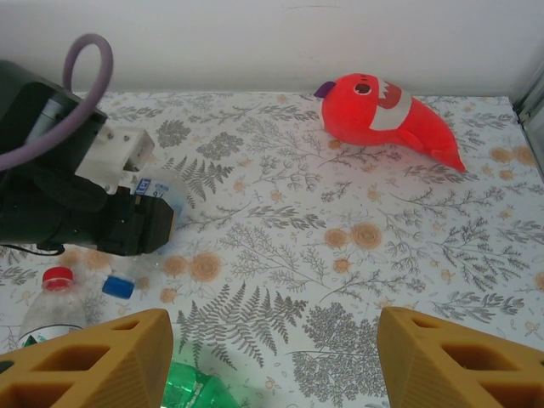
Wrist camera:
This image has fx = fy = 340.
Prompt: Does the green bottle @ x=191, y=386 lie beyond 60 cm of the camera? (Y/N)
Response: N

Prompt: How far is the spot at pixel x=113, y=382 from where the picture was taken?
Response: 6.3 cm

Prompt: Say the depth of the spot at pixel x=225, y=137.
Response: 55.0 cm

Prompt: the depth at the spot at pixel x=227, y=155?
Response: 52.9 cm

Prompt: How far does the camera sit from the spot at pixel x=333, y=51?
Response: 57.8 cm

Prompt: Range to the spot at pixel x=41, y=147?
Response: 20.2 cm

